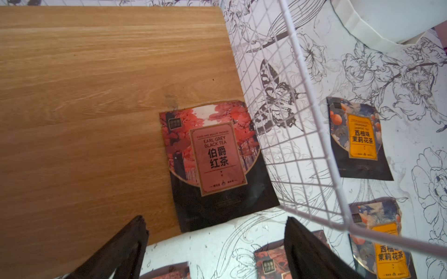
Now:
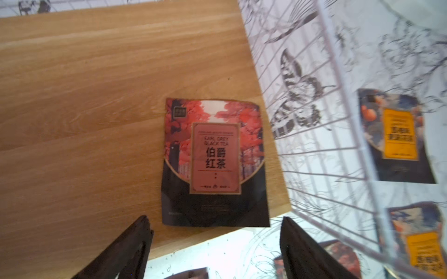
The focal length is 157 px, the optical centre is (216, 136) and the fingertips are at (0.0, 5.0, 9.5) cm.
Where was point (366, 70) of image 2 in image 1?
[333, 82]
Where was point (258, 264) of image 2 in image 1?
[238, 257]
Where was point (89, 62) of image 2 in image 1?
[77, 55]
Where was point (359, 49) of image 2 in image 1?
[326, 64]
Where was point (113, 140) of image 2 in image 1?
[98, 131]
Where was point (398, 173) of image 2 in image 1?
[362, 170]
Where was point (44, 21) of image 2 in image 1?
[33, 13]
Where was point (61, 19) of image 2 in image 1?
[52, 13]
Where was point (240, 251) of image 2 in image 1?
[222, 245]
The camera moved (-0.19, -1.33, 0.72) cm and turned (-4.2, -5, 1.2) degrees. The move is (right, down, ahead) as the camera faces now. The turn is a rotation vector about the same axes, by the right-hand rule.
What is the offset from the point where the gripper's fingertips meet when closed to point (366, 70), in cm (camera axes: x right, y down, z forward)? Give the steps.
Same point in image 1: (333, 82)
Lens distortion: small
Corrected for the turn = (333, 82) rotated by (4.2, 5, -1.2) degrees = (359, 61)
Shift in y = 61 - 70 = -9 px, too small to triangulate
Depth ≈ 16.3 cm
Right of the camera ≈ 15.7 cm
Down from the camera ≈ -6.4 cm
From the fingertips = (right, down, depth) - fingertips = (15.7, -6.4, 16.3) - (0.0, 5.0, 9.5) = (15.7, -11.4, 6.8) cm
If I closed now, would that point be between the fingertips? no
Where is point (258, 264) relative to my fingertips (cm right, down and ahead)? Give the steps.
Same point in image 1: (238, 257)
Lens distortion: small
Corrected for the turn = (238, 257) rotated by (4.2, 5, -1.2) degrees = (253, 241)
Shift in y = 241 - 264 = -23 px
Pixels from centre = 241 - 136 = 105 px
Depth = (focal length * move down - pixels from centre * move ahead) / shift = (157 * (-1.33) - 105 * 0.72) / (-23) = (-208.81 - 75.6) / (-23) = -284.41 / (-23) = 12.4 cm
Right of the camera ≈ 3.3 cm
Down from the camera ≈ 9.5 cm
From the fingertips = (right, down, depth) - fingertips = (3.3, 9.5, 12.4) - (0.0, 5.0, 9.5) = (3.3, 4.5, 2.9) cm
If I closed now, would that point be between the fingertips? no
